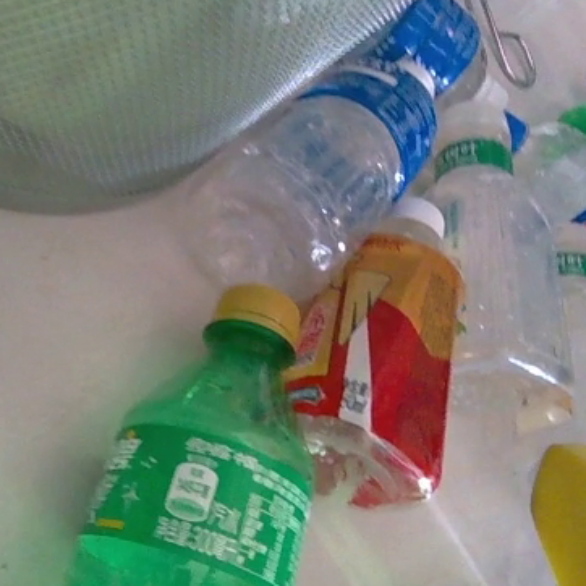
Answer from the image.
Input: So is the yellow cap seen at column 258, row 305 left of the fingers, or right of them? Tell me briefly.
Output: Right.
Input: Would the gripper have to move left or right to meet the white cap seen at column 413, row 208? Answer in a sentence.
Output: I'd say right.
Input: Estimate how far from the lens the white cap seen at column 413, row 208 is. Report lengths in cm. Tell me briefly.
Output: Approximately 27.8 centimetres.
Input: From the jaws, how far left or right is the green bottle seen at column 199, row 507? Report lengths in cm. Tell me briefly.
Output: Close to 0.3 centimetres left.
Input: wrist cam: the green bottle seen at column 199, row 507 above or below the jaws' center line, how far
Report lengths in cm. Answer in a sentence.
Output: Move 5.6 centimetres down.
Input: What's the range from the camera to the yellow cap seen at column 258, row 305? Report lengths in cm. Tell me briefly.
Output: About 20.9 centimetres.
